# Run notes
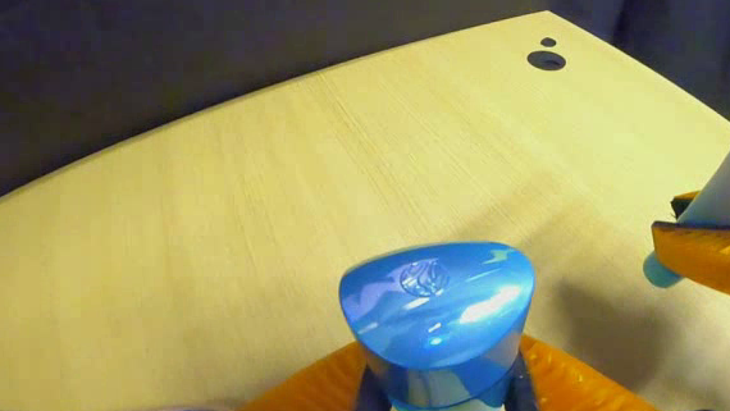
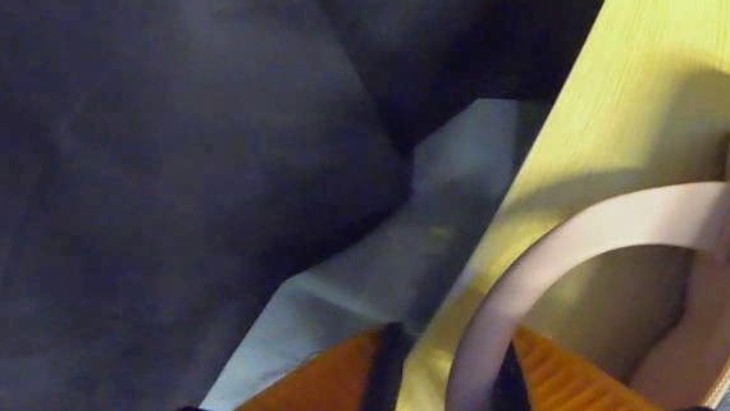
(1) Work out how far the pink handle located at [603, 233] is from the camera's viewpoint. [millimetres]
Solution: Somewhere near 112 mm.
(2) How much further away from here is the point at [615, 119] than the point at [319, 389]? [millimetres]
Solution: The point at [615, 119] sits 54 mm further back.
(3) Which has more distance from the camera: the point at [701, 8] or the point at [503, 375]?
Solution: Looks like the point at [701, 8].
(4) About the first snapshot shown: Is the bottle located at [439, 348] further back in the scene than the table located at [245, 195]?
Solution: no
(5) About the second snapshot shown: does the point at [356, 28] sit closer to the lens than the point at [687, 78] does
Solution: no
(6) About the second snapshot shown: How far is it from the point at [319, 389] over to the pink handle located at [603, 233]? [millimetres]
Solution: 99 mm or so.
